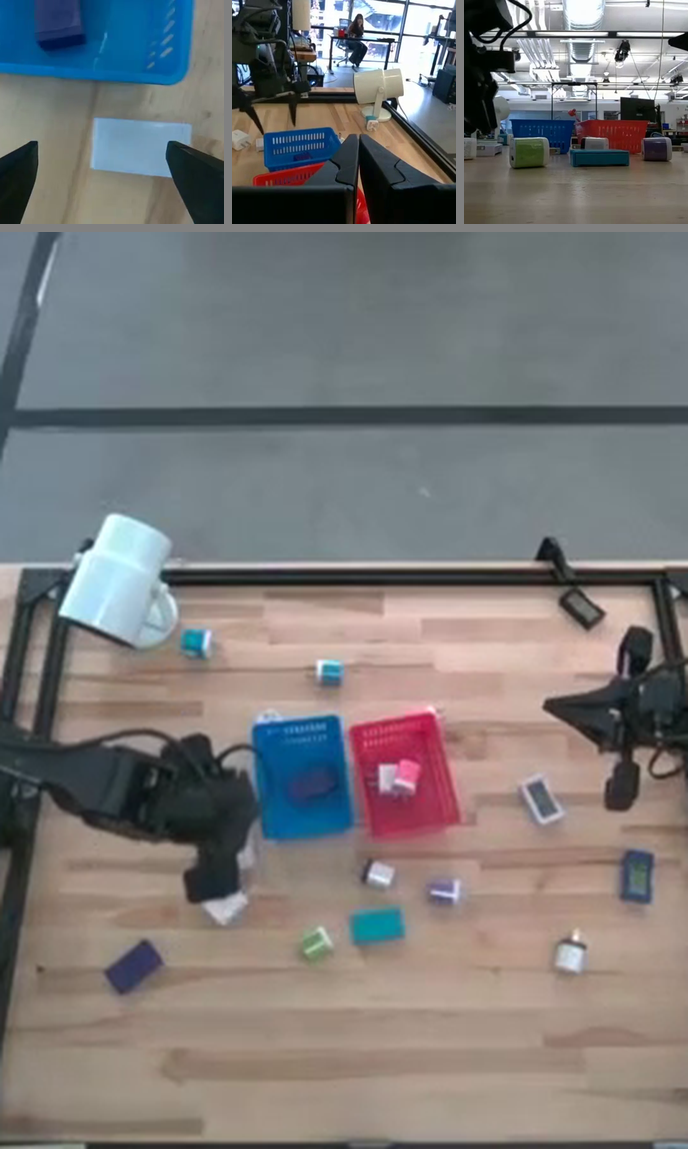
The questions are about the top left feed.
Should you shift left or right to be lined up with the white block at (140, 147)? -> Right.
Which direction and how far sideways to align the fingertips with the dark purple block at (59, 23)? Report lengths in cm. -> 2.9cm to the left.
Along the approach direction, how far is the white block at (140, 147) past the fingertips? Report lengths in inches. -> Approximately 1.1in.
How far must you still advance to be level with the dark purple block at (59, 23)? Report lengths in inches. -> Approximately 2.3in.
